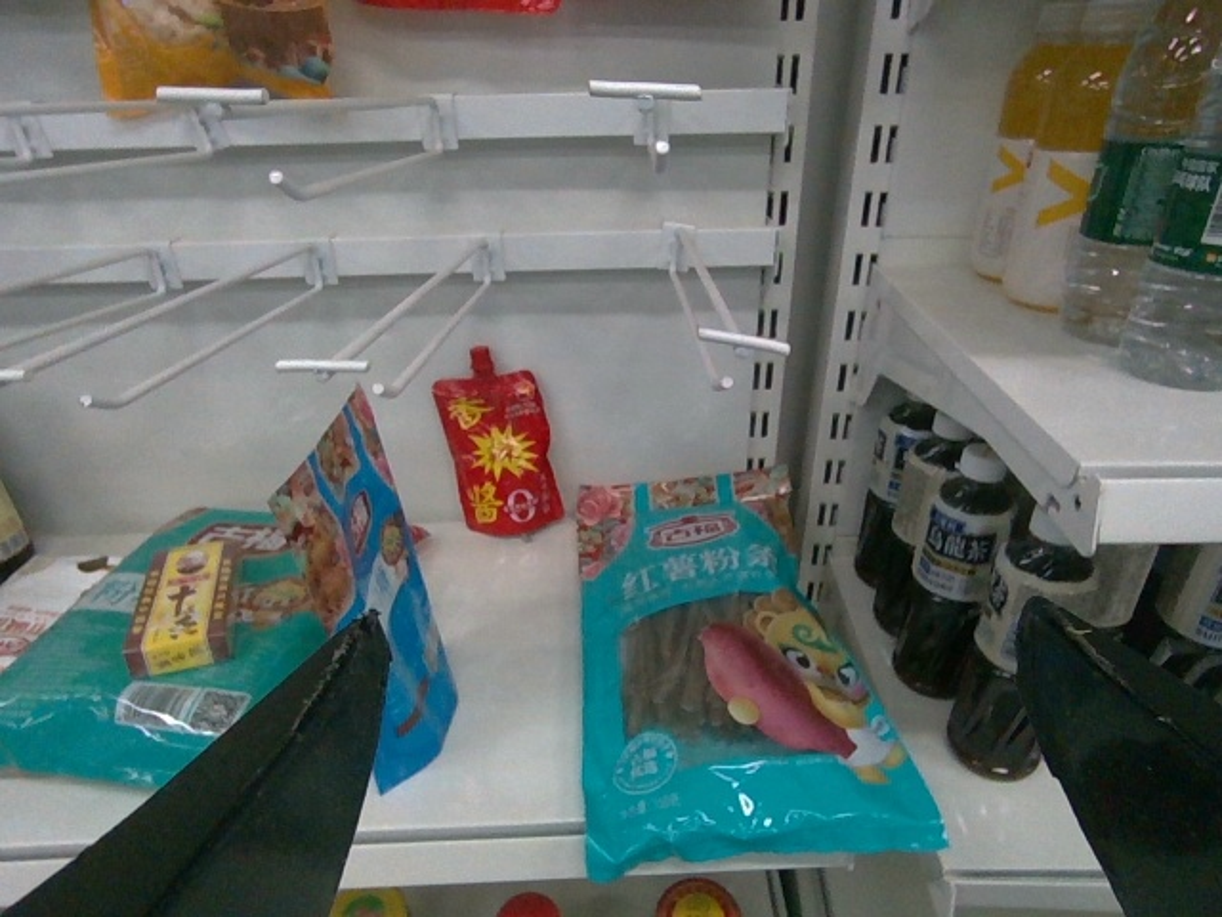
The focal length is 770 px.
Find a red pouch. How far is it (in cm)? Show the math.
Position in the image: (501, 447)
Opposite edges: (474, 346), (523, 533)
Span in the image = √((523 − 474)² + (533 − 346)²) = 193 px
True span ≈ 17.7 cm
Distance from the camera = focal length × true span / span in the image = 770 × 17.7 / 193 = 70.6 cm
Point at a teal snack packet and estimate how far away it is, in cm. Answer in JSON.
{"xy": [737, 669], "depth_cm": 49.6}
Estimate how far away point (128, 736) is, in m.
0.46
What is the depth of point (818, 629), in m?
0.55
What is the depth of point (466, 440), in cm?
68.7
